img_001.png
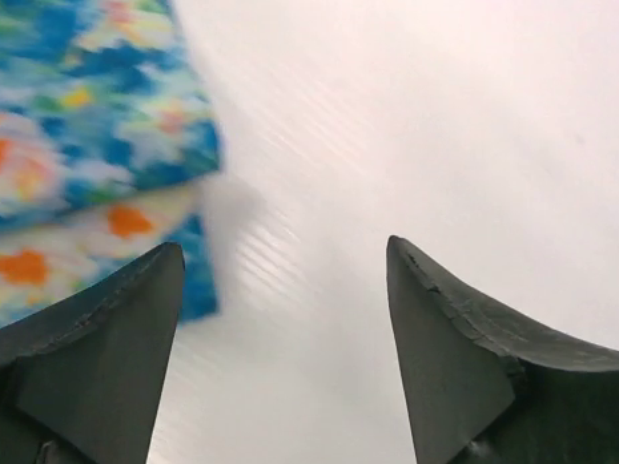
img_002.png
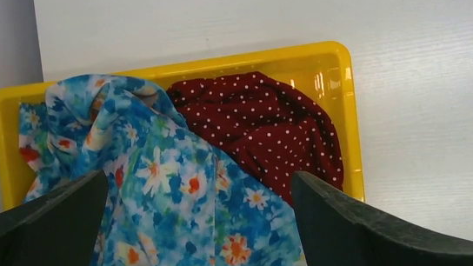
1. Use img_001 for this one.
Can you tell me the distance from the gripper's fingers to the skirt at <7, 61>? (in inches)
Approximately 4.7 in.
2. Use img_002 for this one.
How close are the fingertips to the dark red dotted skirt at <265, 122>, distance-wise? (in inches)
8.2 in from the fingertips.
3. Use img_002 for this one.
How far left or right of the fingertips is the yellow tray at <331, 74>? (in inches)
It comes to 4.9 in right.
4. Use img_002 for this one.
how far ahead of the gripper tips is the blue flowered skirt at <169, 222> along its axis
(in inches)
1.8 in more.
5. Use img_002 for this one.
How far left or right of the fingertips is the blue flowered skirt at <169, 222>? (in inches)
I'd say 1.1 in left.
